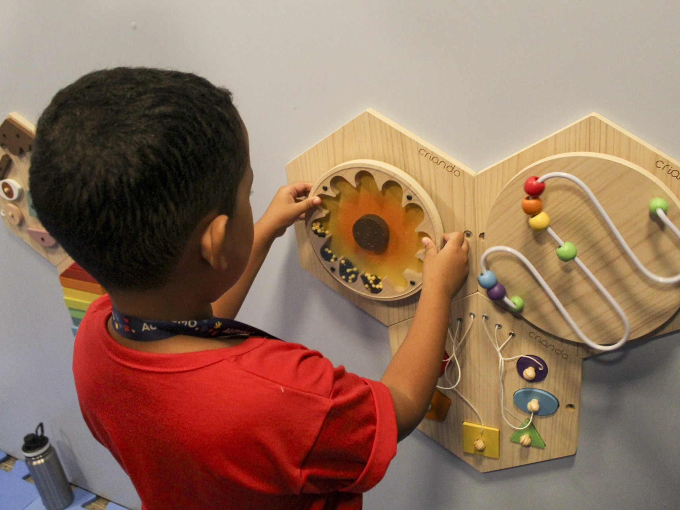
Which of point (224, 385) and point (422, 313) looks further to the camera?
point (422, 313)

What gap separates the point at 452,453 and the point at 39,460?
3.41ft

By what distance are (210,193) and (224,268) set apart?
7 cm

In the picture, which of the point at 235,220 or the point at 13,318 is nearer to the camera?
the point at 235,220

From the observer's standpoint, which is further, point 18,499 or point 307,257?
point 18,499

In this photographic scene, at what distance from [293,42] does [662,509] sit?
78cm

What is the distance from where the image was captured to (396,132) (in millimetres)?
676

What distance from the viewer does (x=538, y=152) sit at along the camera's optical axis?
1.97 ft

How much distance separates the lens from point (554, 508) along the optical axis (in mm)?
777

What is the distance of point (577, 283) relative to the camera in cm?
61

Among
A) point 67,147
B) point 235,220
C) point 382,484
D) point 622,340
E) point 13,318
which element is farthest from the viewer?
point 13,318

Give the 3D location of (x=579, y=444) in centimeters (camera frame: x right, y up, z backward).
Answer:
(32, -26, -72)

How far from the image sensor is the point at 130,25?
0.83 m

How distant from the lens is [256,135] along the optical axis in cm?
80

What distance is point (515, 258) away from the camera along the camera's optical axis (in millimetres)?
646

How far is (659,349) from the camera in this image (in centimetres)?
62

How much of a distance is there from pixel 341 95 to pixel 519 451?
55 centimetres

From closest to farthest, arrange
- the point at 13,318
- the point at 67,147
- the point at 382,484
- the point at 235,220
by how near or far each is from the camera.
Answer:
the point at 67,147, the point at 235,220, the point at 382,484, the point at 13,318

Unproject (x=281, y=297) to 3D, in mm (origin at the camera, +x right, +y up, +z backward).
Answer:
(-97, -70, -905)

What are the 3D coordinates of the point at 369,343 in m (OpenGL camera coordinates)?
(0.05, -0.14, -0.85)

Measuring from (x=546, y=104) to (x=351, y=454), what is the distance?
1.38ft

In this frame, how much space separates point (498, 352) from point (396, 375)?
0.21 m

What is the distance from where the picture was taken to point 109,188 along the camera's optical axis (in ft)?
1.36
